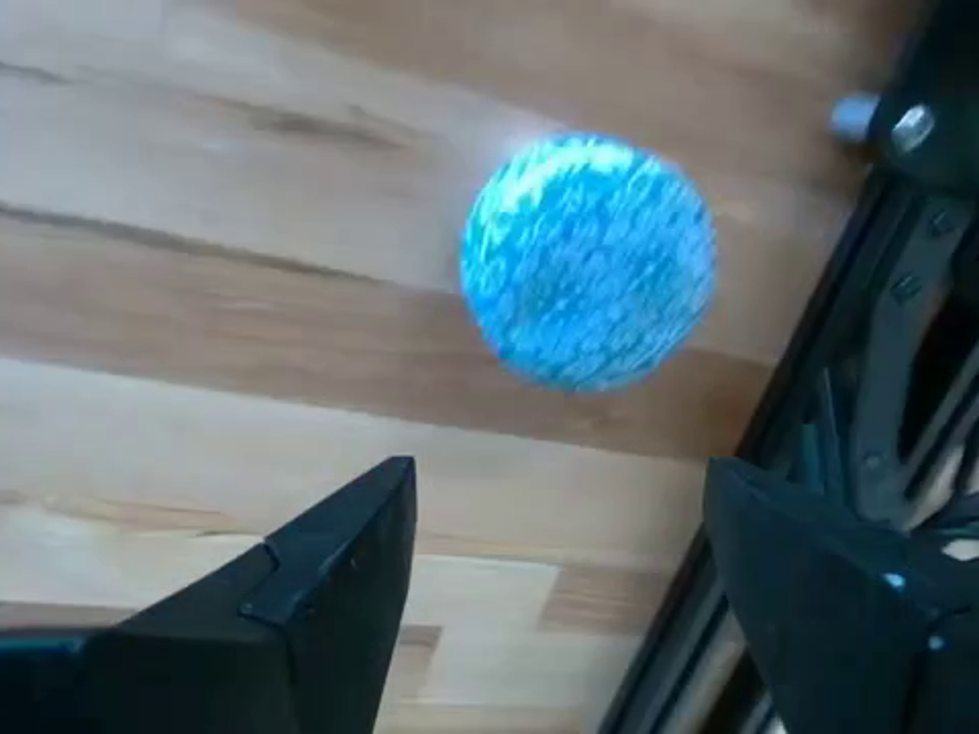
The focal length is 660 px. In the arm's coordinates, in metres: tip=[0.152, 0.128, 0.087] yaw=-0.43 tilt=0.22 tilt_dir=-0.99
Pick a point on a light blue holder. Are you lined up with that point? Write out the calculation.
Light blue holder: at (588, 259)
Spot straight below the gripper: (504, 332)
Gap right in the picture ≈ 0.019 m
Gap up in the picture ≈ 0.018 m
Picture right, in the arm's axes = (cos(yaw), sin(yaw)) = (cos(-0.43), sin(-0.43)) = (0.909, -0.417)
Picture up, in the arm's axes = (-sin(yaw), cos(yaw)) = (0.417, 0.909)
Move = gap right · picture right + gap up · picture up = 0.019 · (0.909, -0.417) + 0.018 · (0.417, 0.909) = (0.025, 0.008) m
Goal = tip + move = (0.152, 0.128) + (0.025, 0.008) = (0.177, 0.136) m
Length of the move = √(0.025² + 0.008²) = 0.026 m
Lined up (within 0.02 m)? 0.026 ≥ 0.02, so no
